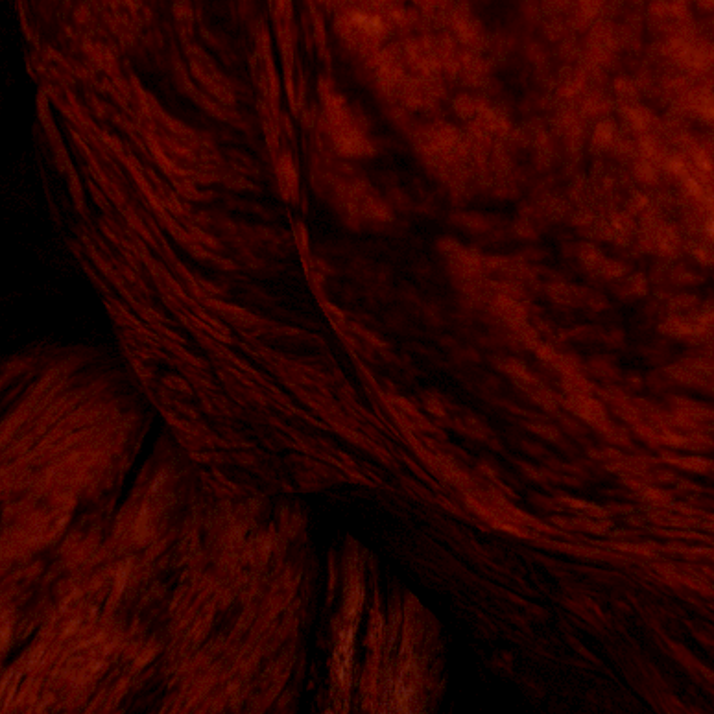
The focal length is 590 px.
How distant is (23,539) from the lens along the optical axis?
5.28 meters

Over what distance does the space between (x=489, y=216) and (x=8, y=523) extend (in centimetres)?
532

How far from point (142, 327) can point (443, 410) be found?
2916mm

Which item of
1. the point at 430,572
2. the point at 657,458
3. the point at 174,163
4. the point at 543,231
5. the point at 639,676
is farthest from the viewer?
the point at 430,572

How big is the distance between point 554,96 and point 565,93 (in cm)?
2

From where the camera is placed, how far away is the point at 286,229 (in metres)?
2.46

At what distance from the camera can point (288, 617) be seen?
638 cm

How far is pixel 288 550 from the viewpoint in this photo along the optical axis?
636 cm

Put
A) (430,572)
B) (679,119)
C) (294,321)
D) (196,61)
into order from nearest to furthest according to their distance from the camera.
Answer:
(679,119)
(196,61)
(294,321)
(430,572)

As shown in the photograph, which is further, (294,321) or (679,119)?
(294,321)

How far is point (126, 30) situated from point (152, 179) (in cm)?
59

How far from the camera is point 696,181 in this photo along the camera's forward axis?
0.94 meters

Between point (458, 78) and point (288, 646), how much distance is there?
6.37 metres

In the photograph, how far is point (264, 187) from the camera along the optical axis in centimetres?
234

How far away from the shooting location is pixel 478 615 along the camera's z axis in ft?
21.5

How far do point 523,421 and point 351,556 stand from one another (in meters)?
5.58

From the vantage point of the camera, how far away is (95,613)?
17.8ft

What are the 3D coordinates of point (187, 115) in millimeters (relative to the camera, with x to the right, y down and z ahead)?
(-623, -908, 2222)

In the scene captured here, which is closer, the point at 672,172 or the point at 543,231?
the point at 672,172

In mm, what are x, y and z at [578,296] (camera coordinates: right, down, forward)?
(470, -129, 1192)

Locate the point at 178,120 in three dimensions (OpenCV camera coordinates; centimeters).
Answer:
(-67, -90, 226)

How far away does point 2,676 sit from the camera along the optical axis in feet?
17.0
